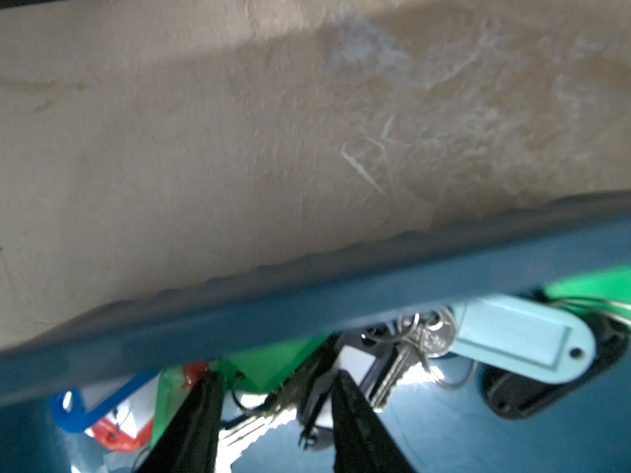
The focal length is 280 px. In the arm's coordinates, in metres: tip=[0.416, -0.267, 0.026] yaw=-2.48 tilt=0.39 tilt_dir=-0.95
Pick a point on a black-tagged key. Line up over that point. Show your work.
Black-tagged key: pixel (517, 395)
Spot straight below the gripper: (278, 384)
Gap right in the image ≈ 0.081 m
Gap up in the image ≈ -0.005 m
Image right, in the arm's axes = (cos(yaw), sin(yaw)) = (cos(-2.48), sin(-2.48)) = (-0.789, -0.614)
Image up, in the arm's axes = (-sin(yaw), cos(yaw)) = (0.614, -0.789)
Move = gap right * image right + gap up * image up = 0.081 * (-0.789, -0.614) + (-0.005) * (0.614, -0.789) = (-0.067, -0.046) m
Target = tip + move = (0.416, -0.267) + (-0.067, -0.046) = (0.349, -0.313) m
Distance to move = sqrt((-0.067)^2 + (-0.046)^2) = 0.081 m
Lined up before moving (within 0.02 m)? 0.081 >= 0.02, so no
